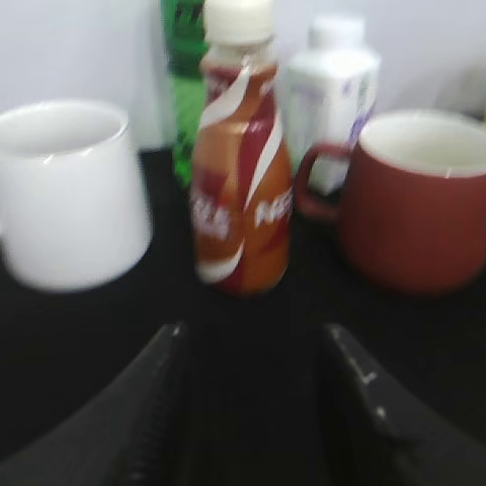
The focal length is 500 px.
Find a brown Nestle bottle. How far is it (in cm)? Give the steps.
Pixel: (242, 184)
Edge pixels: (194, 147), (286, 147)
Span in the image = 286 - 194 = 92 px
Actual span: about 4.6 cm
Depth = focal length * actual span / span in the image = 500 * 4.6 / 92 = 25.0 cm
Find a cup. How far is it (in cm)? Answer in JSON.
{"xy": [57, 162], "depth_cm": 25.3}
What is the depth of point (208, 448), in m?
0.21
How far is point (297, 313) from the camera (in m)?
0.27
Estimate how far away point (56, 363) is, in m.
0.25
